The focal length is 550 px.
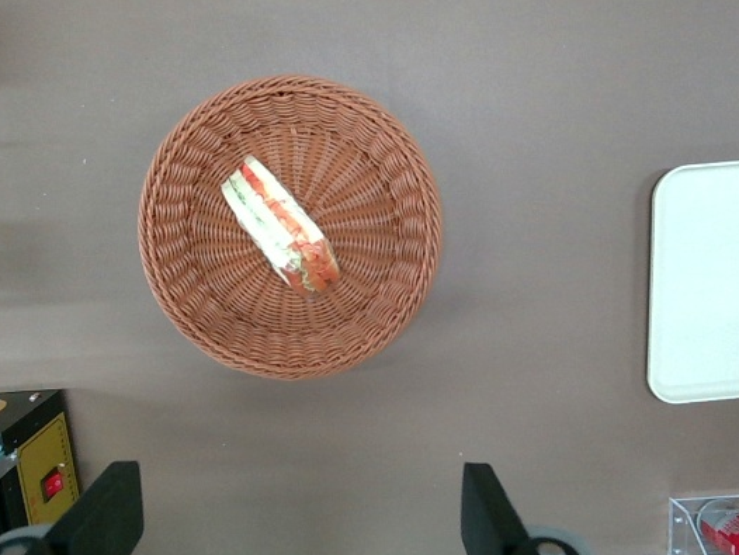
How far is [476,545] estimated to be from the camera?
128 millimetres

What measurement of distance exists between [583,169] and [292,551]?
0.55m

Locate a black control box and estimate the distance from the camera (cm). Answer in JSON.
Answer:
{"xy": [20, 458], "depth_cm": 49.7}

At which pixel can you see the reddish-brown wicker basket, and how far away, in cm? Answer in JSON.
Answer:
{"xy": [370, 290], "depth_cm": 58.1}

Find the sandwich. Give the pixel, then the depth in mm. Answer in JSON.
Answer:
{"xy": [280, 225], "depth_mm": 467}

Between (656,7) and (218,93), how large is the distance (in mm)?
443

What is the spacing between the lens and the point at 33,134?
549 millimetres

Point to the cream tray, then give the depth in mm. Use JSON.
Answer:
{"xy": [729, 283], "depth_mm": 615}

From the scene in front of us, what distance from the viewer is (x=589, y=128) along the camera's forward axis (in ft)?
1.90

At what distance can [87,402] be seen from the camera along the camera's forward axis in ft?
1.96

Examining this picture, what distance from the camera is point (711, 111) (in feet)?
1.92

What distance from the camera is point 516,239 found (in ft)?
1.95

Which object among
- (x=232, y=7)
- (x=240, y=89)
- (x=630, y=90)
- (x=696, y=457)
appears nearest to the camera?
(x=240, y=89)

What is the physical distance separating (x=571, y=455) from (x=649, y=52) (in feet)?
1.46

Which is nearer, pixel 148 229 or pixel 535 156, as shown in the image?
pixel 148 229

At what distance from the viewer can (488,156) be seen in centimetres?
58.0

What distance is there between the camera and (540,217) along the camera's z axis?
593mm

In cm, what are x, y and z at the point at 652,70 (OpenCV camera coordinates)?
(28.9, -21.1, 57.5)

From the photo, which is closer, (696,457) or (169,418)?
(169,418)

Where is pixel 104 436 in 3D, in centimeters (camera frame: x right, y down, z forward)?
(-30.5, 18.2, 60.5)

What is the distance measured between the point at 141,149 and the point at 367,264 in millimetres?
263
